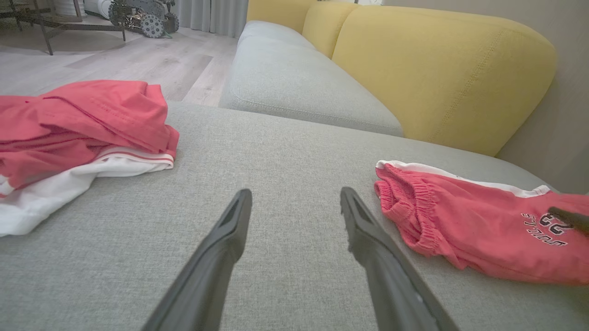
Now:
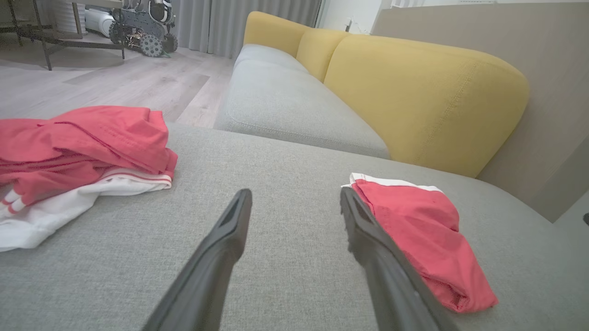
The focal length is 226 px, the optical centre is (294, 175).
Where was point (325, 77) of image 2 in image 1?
[333, 52]
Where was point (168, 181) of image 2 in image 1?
[170, 160]
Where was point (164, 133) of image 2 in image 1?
[163, 108]
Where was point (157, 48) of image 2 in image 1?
[158, 28]
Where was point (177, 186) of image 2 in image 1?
[180, 166]
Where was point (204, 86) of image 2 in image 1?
[208, 66]
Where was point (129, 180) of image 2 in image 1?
[127, 160]
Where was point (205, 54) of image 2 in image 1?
[207, 34]
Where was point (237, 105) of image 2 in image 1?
[242, 83]
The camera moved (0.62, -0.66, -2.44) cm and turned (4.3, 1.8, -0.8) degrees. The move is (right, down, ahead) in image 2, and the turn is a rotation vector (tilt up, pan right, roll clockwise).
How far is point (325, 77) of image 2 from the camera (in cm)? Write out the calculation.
In image 1: (333, 52)
Lens distortion: small
Without the rotation = (333, 52) rotated by (-4.3, -1.8, 0.8) degrees = (326, 74)
Shift in y = 74 - 77 = -3 px, too small to triangulate
Depth by eye ≈ 157.5 cm
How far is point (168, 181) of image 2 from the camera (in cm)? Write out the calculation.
In image 1: (170, 160)
Lens distortion: small
Without the rotation = (170, 160) rotated by (-4.3, -1.8, 0.8) degrees = (161, 175)
Shift in x = 161 - 168 = -7 px, too small to triangulate
Depth by eye ≈ 26.1 cm
